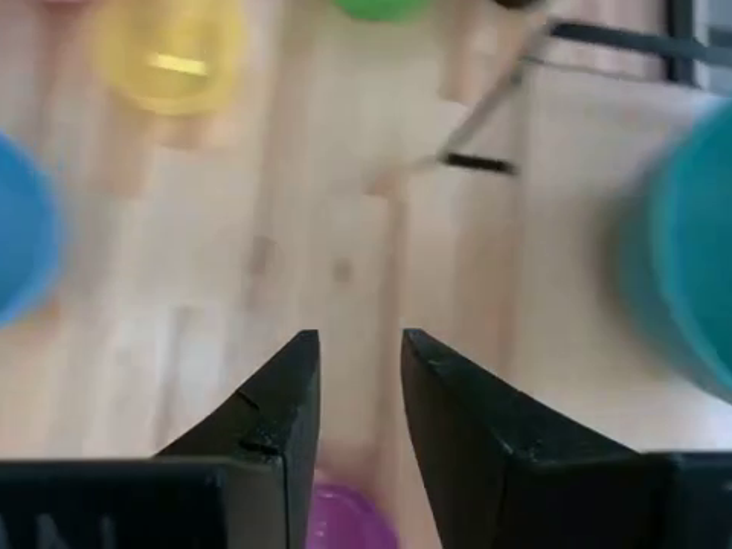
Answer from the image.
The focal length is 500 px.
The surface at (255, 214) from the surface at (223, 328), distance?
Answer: 9.6 cm
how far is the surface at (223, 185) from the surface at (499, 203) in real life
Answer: 23.4 cm
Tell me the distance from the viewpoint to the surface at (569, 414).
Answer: 26.0 cm
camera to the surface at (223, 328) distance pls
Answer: 38.4 cm
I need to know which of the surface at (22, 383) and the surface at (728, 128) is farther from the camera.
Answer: the surface at (22, 383)
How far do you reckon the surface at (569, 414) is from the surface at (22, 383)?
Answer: 37.4 cm
